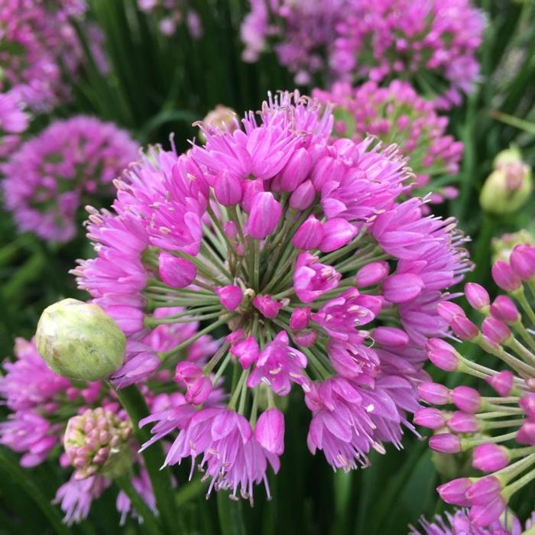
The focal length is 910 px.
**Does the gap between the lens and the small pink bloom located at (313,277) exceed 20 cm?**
no

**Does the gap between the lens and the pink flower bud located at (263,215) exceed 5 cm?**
yes

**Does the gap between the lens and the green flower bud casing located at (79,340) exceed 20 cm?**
no

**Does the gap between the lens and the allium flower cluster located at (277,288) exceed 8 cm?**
yes

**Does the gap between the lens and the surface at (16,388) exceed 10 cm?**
yes

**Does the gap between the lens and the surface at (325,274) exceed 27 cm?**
no

